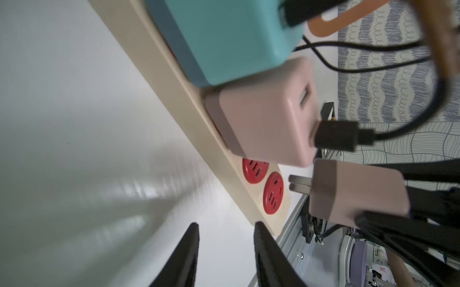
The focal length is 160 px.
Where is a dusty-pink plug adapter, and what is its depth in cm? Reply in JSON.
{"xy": [348, 189], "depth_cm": 9.3}
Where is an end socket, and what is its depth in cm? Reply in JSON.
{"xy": [273, 192], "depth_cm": 14.7}
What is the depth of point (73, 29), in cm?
7.0
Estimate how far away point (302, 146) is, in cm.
6.5
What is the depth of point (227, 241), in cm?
15.1
